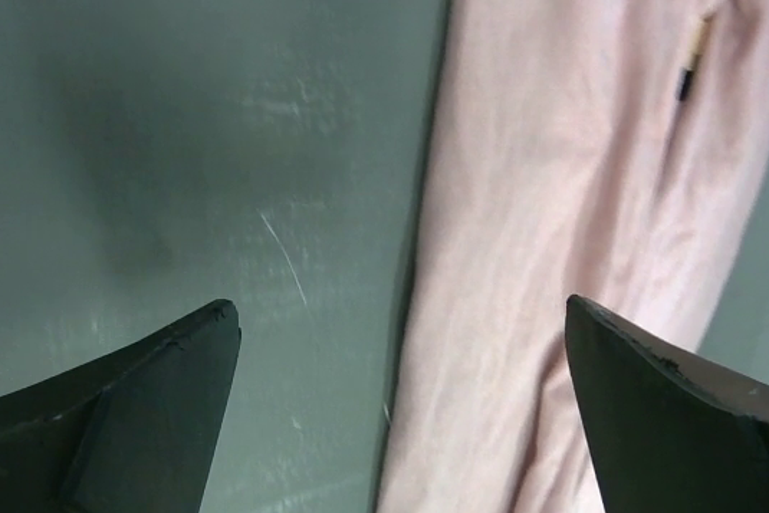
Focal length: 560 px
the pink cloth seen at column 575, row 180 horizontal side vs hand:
right
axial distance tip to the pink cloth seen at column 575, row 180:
8 centimetres
